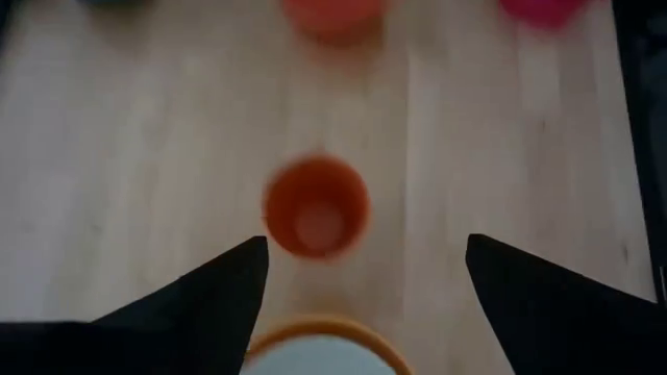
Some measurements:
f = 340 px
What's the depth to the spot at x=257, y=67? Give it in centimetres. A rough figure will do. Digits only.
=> 39
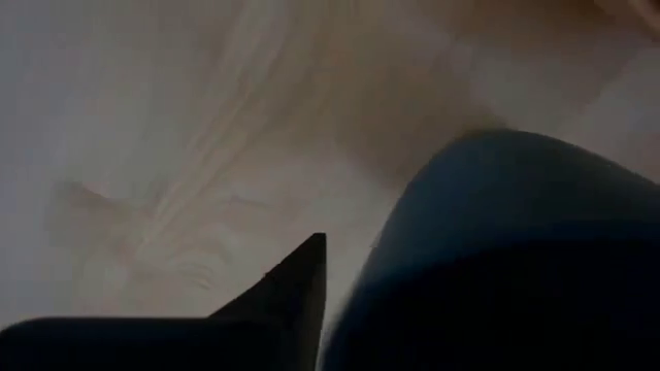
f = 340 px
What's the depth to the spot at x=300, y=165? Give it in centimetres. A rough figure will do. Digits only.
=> 15
